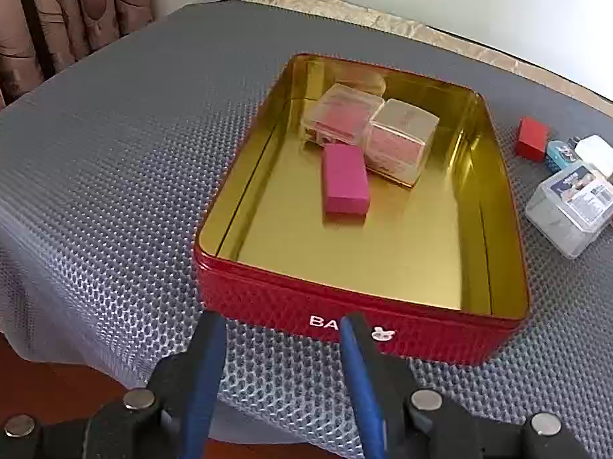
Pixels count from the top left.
Prompt: Would someone who claims the white cube at (600, 155) lies right of the image centre be mistaken?
Response: no

Prompt: If this photo were printed on thin paper and viewed through the back against a light, would the pink block at (342, 188) appear to the left or right of the small red block at (531, 139)?
Response: right

Prompt: Name the side of the small red block at (531, 139) where the pink block at (342, 188) is, left or right.
Response: left

